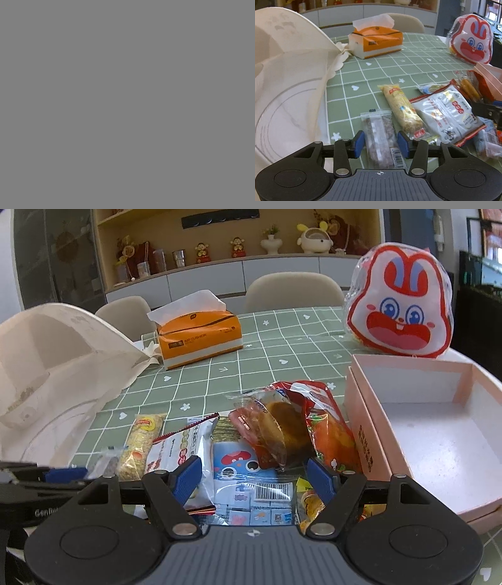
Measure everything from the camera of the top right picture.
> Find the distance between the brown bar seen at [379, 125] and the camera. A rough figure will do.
15 centimeters
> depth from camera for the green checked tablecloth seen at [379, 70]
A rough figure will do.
30 centimeters
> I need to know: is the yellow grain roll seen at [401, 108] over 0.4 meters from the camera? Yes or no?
no
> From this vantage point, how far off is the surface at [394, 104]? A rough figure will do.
19 centimeters
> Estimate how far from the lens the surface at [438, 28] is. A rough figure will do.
225 centimeters
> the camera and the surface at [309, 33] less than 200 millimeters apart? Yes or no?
no
